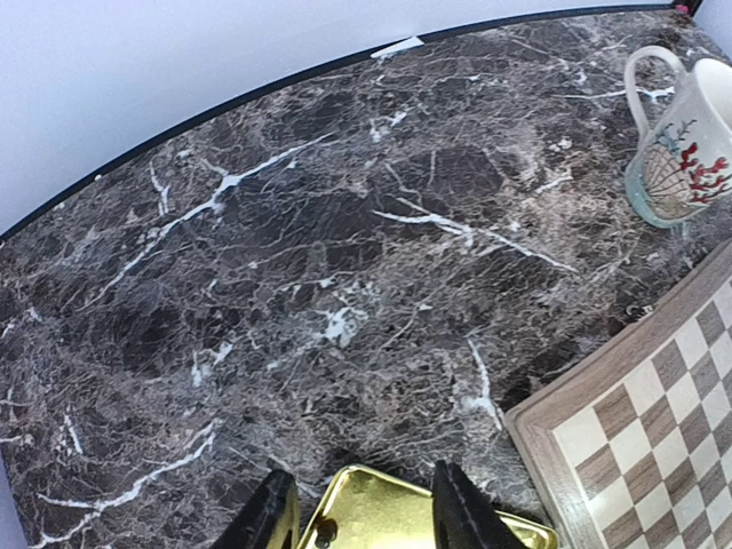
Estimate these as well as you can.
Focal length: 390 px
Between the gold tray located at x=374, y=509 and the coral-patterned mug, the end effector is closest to the gold tray.
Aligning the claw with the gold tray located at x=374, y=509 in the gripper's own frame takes 1.0 cm right and 15.9 cm down.
